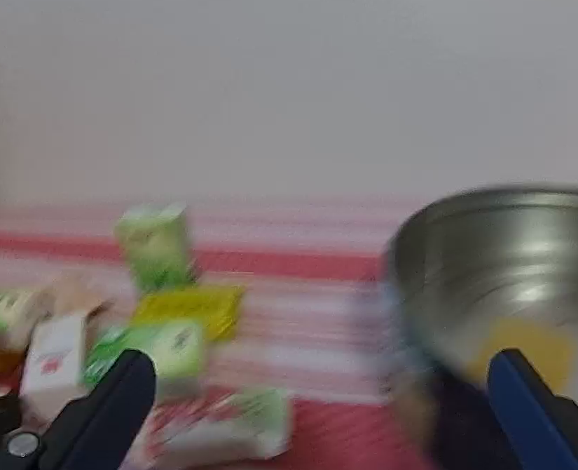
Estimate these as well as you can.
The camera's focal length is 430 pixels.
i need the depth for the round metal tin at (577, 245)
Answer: 27.3 centimetres, roughly.
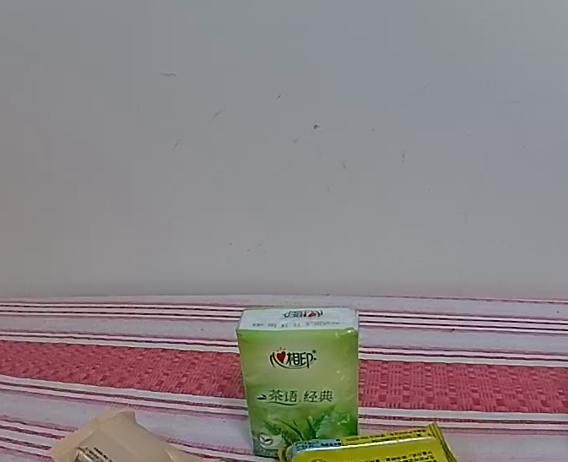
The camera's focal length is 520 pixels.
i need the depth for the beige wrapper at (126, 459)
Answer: 21.4 centimetres, roughly.
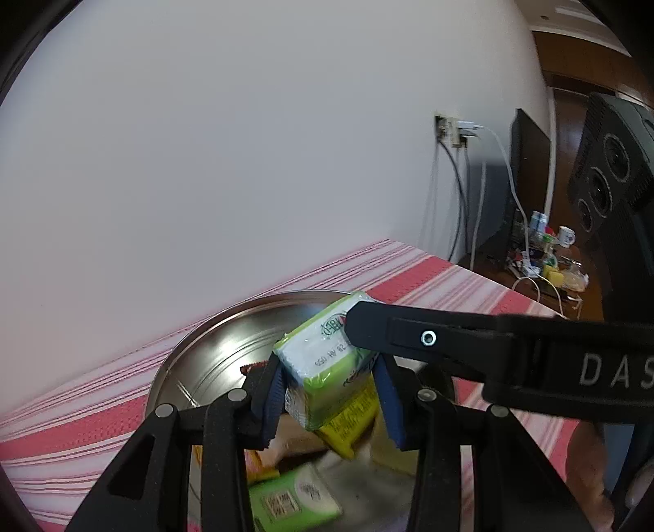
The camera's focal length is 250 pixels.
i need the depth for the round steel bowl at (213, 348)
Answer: 24.7 centimetres, roughly.
